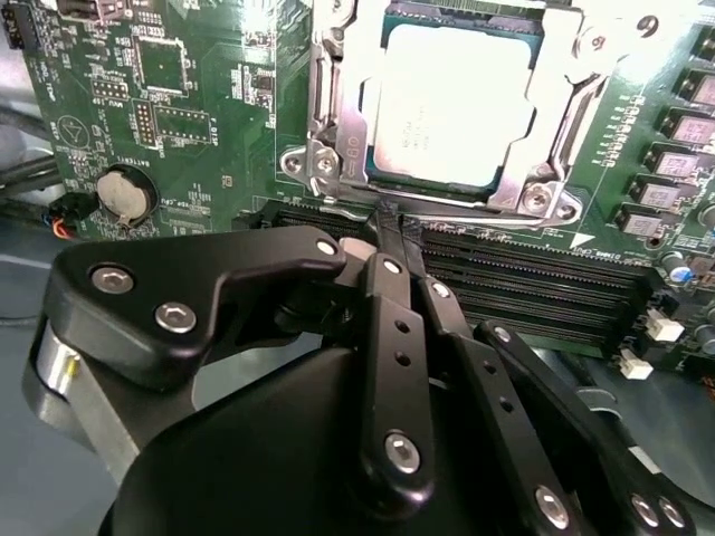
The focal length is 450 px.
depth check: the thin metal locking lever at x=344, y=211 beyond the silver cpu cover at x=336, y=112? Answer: Yep
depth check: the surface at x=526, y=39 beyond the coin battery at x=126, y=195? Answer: Nope
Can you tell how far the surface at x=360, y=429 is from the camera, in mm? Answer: 64 millimeters
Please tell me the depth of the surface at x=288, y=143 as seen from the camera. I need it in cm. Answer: 15.1 centimeters
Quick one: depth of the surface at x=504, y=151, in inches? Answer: 5.2 inches
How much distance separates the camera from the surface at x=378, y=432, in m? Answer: 0.063 meters
